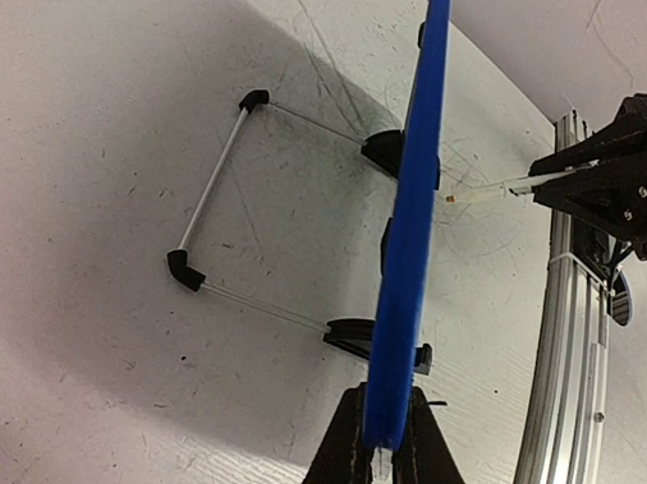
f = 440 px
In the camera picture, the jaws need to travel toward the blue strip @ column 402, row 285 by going up.
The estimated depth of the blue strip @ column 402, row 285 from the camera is six centimetres.
